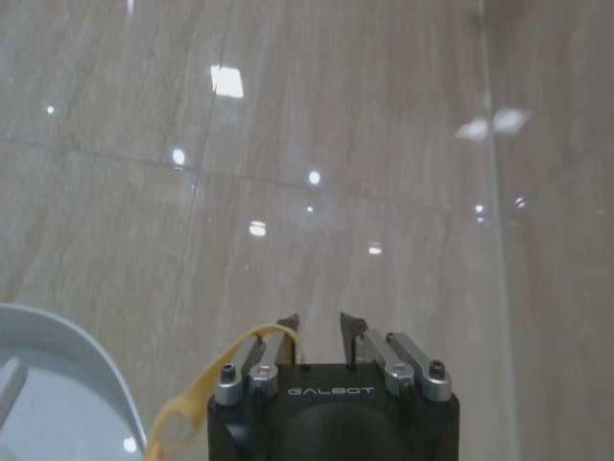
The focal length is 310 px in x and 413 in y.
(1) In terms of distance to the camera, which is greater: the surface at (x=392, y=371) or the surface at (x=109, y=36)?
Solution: The surface at (x=109, y=36), it's more distant.
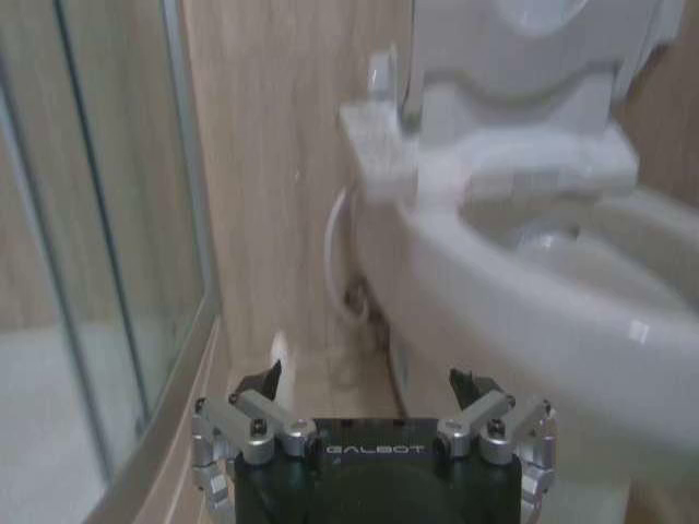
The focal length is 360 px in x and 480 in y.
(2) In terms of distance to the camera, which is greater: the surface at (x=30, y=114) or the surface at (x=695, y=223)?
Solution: The surface at (x=695, y=223), it's more distant.
